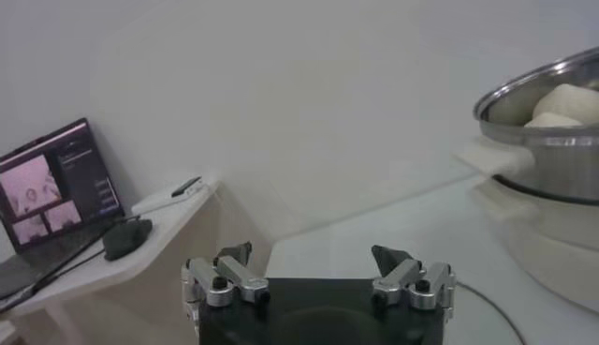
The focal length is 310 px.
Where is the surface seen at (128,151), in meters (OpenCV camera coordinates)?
(-0.424, -0.055, 0.752)

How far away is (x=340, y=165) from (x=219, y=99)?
0.31 metres

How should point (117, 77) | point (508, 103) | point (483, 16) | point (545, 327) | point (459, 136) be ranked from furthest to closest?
1. point (117, 77)
2. point (459, 136)
3. point (483, 16)
4. point (508, 103)
5. point (545, 327)

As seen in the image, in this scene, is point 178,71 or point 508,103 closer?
point 508,103

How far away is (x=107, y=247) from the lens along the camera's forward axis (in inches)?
19.05

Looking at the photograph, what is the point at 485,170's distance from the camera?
30.5cm

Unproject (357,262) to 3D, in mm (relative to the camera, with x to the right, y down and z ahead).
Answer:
(103, 163, 563)

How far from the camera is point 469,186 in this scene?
2.075 ft

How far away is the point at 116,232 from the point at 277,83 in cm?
41.3

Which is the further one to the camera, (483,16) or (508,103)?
(483,16)

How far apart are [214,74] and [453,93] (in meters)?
0.50

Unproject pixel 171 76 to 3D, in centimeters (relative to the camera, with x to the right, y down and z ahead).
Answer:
(-28.8, -21.6, 68.2)

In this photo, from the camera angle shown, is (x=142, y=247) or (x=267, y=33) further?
(x=267, y=33)

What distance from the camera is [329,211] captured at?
73.0 centimetres

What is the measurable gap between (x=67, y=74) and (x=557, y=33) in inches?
40.54

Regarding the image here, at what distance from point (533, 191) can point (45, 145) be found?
0.97 meters

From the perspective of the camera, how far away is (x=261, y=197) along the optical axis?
29.20 inches

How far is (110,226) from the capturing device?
2.221 feet

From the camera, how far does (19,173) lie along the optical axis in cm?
77.2

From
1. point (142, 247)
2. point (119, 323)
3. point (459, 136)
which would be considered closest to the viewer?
point (142, 247)

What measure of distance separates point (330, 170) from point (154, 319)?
68.7cm

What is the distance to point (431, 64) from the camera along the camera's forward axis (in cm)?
60.9

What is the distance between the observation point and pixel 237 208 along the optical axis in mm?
758
